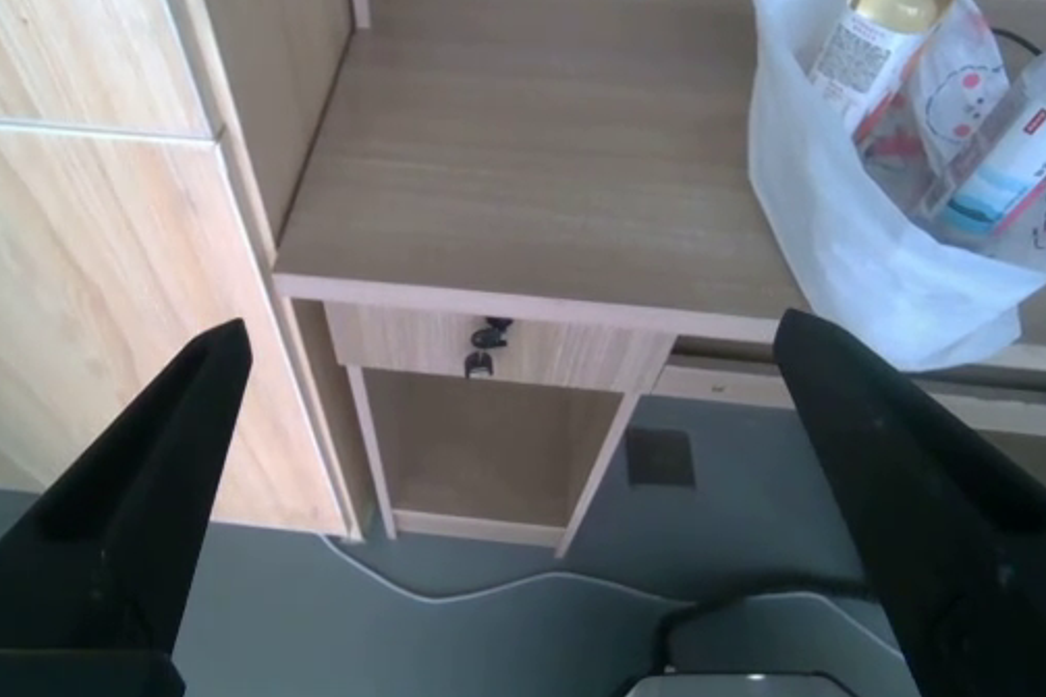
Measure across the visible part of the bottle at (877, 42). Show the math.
Physical size ≈ 5.9 cm
Opposite edges: (841, 20), (909, 63)
Apparent size = √((909 − 841)² + (63 − 20)²) = 80 px
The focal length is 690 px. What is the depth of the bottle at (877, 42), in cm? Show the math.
Depth = focal length × physical size / apparent size = 690 × 5.9 / 80 = 50.9 cm
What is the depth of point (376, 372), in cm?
75.8
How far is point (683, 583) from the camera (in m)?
1.103
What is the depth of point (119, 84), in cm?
39.5
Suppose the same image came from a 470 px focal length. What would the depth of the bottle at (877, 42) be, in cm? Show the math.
Depth = focal length × physical size / apparent size = 470 × 5.9 / 80 = 34.7 cm
